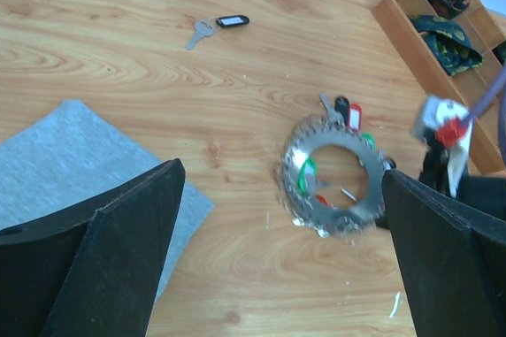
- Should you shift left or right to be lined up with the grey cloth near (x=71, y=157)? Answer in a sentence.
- I'd say left.
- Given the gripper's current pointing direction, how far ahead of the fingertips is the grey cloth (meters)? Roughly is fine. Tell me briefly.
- Estimated 0.10 metres.
